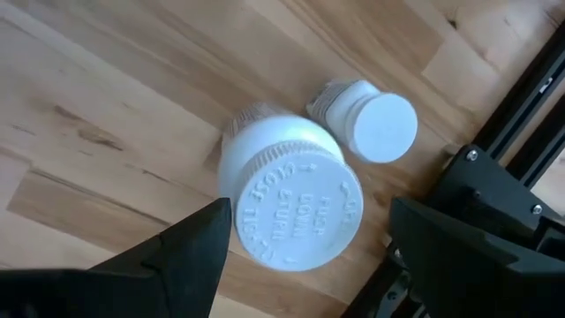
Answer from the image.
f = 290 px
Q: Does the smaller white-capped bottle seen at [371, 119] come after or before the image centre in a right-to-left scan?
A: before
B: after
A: A
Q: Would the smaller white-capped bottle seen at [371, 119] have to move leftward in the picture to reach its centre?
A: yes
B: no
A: A
